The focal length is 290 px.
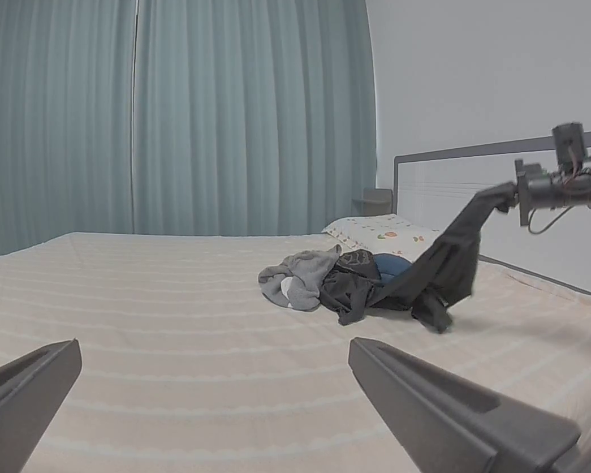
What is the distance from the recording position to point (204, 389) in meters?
0.413

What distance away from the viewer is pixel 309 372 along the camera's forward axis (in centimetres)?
48.7

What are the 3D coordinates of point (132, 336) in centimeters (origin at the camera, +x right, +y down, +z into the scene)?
(-31.3, 21.1, 51.5)

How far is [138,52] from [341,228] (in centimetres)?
175.9

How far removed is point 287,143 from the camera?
6.275ft

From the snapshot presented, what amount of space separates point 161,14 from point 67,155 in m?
1.238

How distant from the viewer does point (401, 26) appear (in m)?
1.507

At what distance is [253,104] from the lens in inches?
71.40

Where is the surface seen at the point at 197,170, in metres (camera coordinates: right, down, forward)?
(-0.632, -0.436, 1.816)

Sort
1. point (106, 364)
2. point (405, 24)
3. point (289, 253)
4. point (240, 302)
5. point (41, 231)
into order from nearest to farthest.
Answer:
1. point (106, 364)
2. point (240, 302)
3. point (289, 253)
4. point (405, 24)
5. point (41, 231)

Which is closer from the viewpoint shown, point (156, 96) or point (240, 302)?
point (240, 302)

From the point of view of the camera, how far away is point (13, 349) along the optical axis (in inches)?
14.18

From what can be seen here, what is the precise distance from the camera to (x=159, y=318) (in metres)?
0.603

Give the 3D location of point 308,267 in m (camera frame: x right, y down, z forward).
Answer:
(0.035, 0.083, 0.795)

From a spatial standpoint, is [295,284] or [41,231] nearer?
[295,284]

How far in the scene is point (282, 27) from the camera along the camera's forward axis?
175.6 cm

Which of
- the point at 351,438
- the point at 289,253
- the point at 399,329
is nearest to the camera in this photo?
the point at 351,438

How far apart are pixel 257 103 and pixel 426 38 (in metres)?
1.091

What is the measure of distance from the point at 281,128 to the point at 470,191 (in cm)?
120.0

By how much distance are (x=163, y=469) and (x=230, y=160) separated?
178.6 cm

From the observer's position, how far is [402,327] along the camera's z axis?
65.7 cm

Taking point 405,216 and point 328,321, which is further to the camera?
point 405,216

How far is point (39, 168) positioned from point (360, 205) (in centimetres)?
236.4
